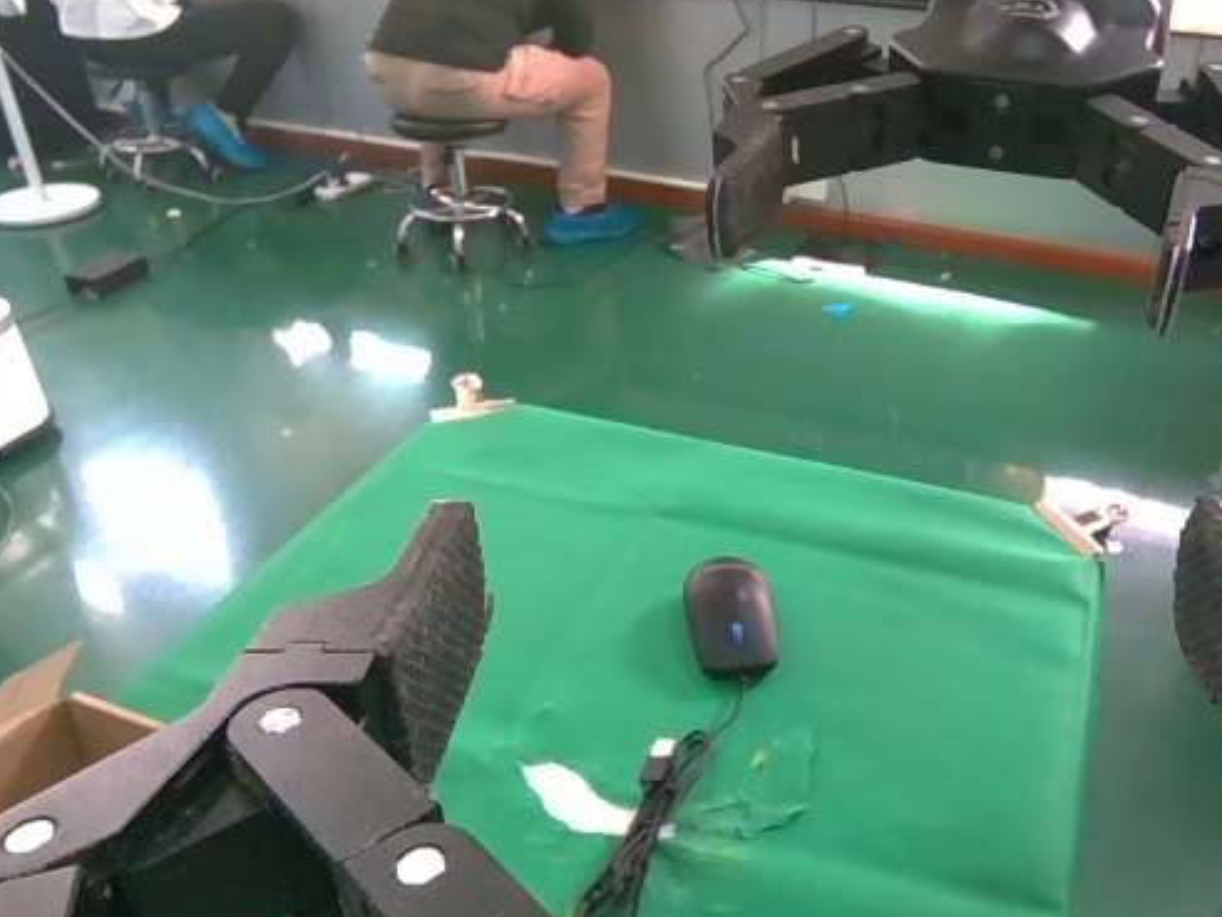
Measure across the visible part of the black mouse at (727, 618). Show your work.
Real span ≈ 6.1 cm
Endpoints: (689, 625), (775, 611)
Apparent span = √((775 - 689)² + (625 - 611)²) = 87 px
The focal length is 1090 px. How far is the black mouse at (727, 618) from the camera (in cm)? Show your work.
Distance from the camera = focal length × real span / apparent span = 1090 × 6.1 / 87 = 76.4 cm
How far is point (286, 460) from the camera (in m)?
2.79
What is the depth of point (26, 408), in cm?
281.0
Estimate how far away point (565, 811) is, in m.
0.64
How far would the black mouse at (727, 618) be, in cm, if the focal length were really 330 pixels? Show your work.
Distance from the camera = focal length × real span / apparent span = 330 × 6.1 / 87 = 23.1 cm
